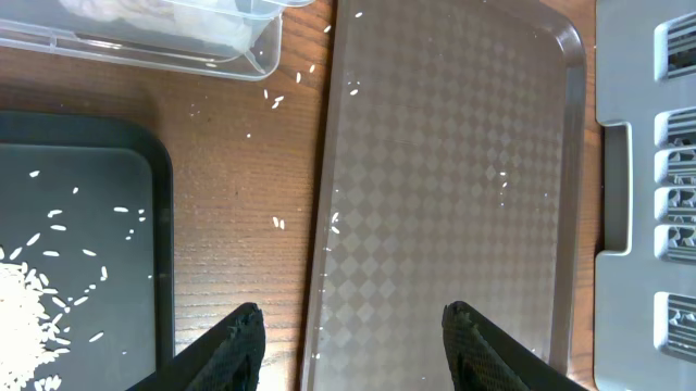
how far left-right is the black tray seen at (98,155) relative to the hand
[centimeters] Reply in plain English.
Something like 14 centimetres left.
Give the along-axis distance from the fingertip plane to the black tray. [centimeters] Reply in plain English.
Approx. 11 centimetres.
